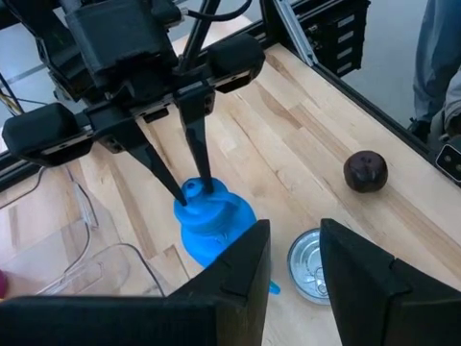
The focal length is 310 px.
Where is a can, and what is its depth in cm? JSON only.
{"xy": [302, 259], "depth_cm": 36.4}
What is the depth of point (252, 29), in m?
0.658
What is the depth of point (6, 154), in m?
0.571
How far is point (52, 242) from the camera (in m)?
0.467
